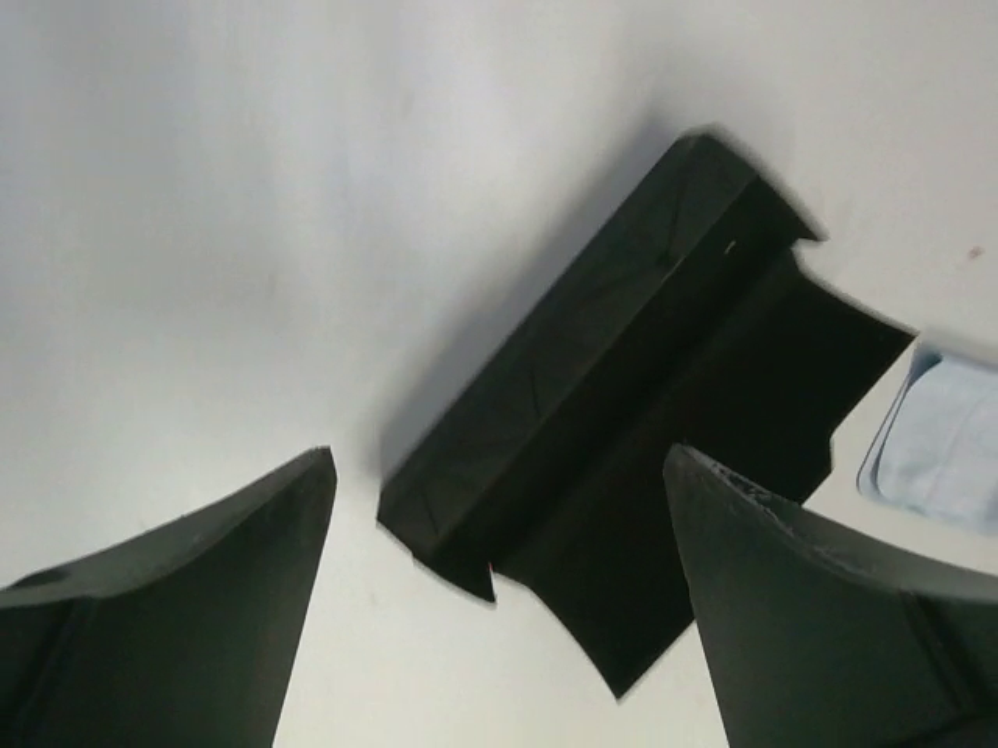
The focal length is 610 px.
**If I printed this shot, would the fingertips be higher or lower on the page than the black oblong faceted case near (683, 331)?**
lower

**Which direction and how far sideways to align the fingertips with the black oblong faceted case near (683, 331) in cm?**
6.4 cm to the right

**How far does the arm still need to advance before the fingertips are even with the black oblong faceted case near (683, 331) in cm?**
6.4 cm

